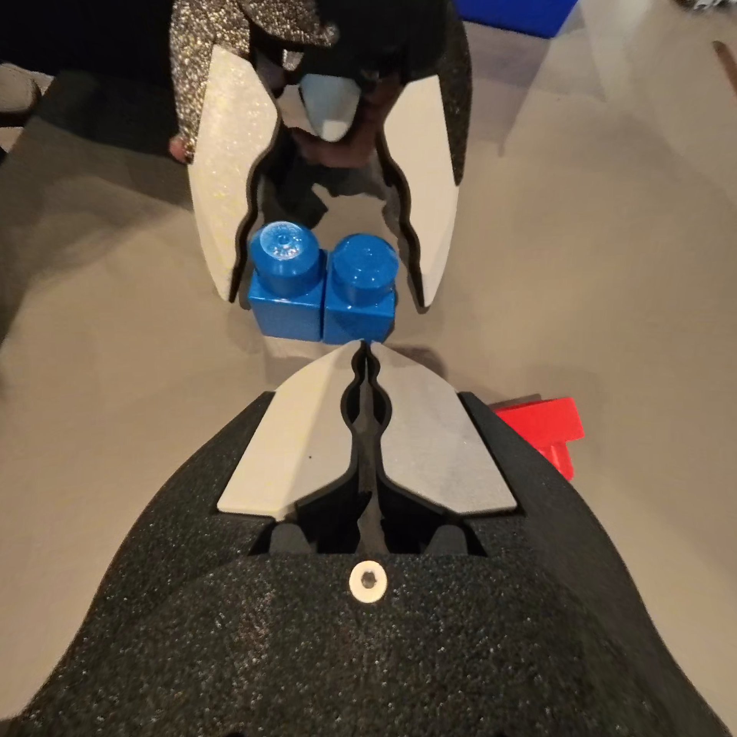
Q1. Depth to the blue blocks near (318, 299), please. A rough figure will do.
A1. 0.13 m

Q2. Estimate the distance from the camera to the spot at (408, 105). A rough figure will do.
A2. 0.13 m

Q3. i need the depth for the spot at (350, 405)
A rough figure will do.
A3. 0.10 m

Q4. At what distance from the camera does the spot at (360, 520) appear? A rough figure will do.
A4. 0.14 m

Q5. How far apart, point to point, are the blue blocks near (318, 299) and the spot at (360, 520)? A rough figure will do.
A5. 0.10 m

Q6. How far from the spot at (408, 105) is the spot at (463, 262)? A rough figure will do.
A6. 0.10 m

